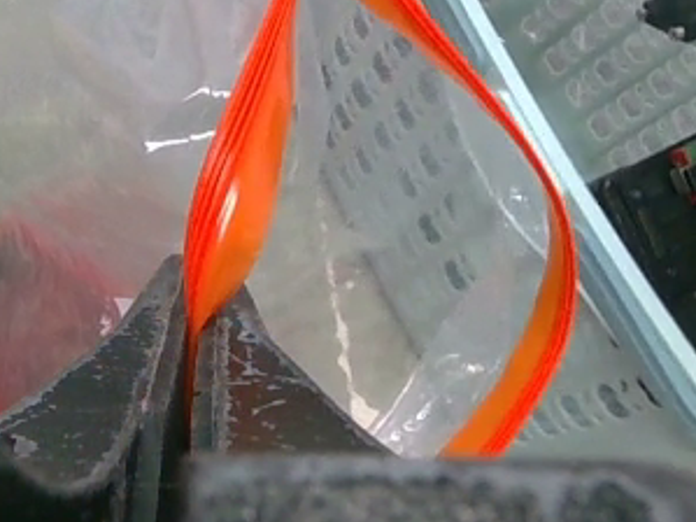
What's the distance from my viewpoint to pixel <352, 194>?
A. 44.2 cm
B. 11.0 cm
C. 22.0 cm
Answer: A. 44.2 cm
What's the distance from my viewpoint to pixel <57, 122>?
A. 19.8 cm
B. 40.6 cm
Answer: B. 40.6 cm
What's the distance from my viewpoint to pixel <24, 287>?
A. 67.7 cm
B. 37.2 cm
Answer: B. 37.2 cm
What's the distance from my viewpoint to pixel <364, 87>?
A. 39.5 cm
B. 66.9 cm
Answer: A. 39.5 cm
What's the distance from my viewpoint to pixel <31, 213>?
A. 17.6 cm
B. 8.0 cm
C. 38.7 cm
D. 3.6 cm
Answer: C. 38.7 cm
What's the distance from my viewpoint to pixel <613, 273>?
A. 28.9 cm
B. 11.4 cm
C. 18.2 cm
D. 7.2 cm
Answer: A. 28.9 cm
